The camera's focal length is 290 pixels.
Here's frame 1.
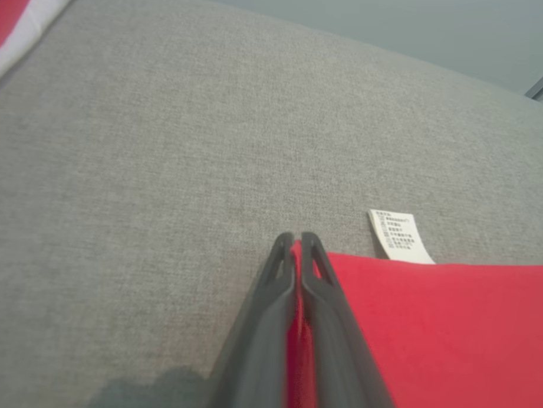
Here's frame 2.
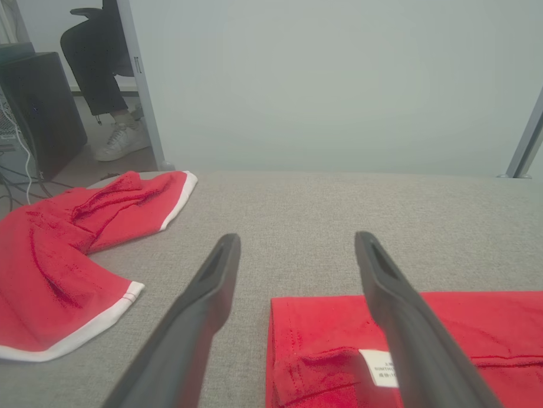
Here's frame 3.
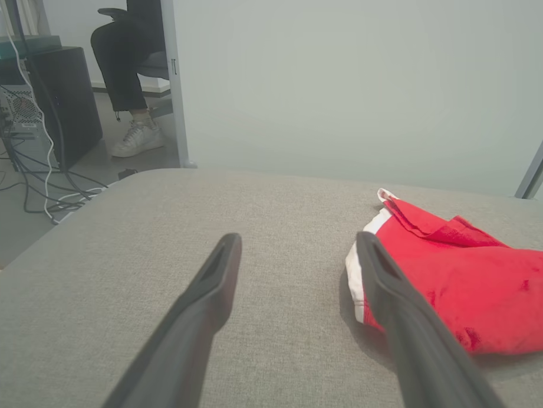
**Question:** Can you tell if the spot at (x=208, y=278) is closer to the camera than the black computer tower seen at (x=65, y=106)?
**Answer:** Yes

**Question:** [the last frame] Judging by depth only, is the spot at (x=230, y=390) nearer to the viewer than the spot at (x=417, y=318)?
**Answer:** No

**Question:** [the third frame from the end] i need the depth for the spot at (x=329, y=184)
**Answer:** Approx. 146 millimetres

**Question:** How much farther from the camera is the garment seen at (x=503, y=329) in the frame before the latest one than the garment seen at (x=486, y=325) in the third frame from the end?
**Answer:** 79 millimetres

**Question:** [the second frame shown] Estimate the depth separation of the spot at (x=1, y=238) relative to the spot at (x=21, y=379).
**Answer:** Approx. 90 millimetres

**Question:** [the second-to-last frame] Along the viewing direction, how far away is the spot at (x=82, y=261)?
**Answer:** Approx. 280 millimetres

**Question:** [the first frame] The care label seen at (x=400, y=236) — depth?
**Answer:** Approx. 136 millimetres

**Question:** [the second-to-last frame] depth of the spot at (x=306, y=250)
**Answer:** Approx. 303 millimetres

